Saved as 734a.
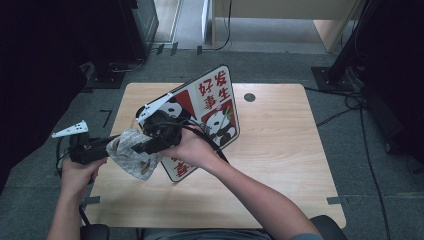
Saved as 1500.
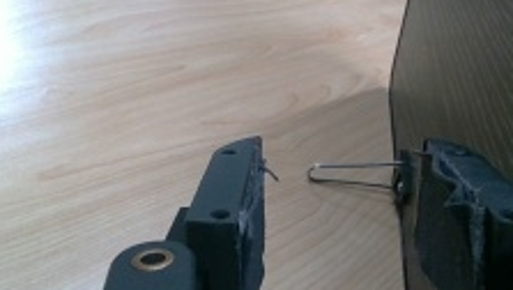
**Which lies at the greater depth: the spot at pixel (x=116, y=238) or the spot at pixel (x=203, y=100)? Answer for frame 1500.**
spot at pixel (x=203, y=100)

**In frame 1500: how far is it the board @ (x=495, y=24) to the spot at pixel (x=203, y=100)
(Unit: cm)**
21.2

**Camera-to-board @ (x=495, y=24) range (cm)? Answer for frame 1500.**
22.9

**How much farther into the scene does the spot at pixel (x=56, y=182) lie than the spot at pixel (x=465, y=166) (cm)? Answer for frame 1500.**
19.2

